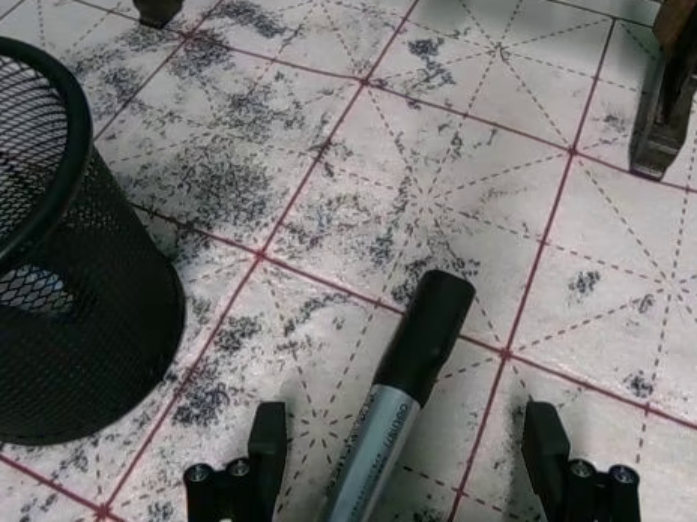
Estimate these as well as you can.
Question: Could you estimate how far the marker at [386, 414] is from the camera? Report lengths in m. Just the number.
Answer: 0.184

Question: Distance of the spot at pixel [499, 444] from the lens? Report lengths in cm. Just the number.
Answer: 19.1

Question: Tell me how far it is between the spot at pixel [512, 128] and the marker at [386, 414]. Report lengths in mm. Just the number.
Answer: 142

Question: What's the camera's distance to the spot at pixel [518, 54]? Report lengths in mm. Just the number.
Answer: 278

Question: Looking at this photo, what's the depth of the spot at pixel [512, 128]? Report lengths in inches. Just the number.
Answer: 10.1

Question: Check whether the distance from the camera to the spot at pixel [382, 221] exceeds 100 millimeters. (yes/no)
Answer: yes

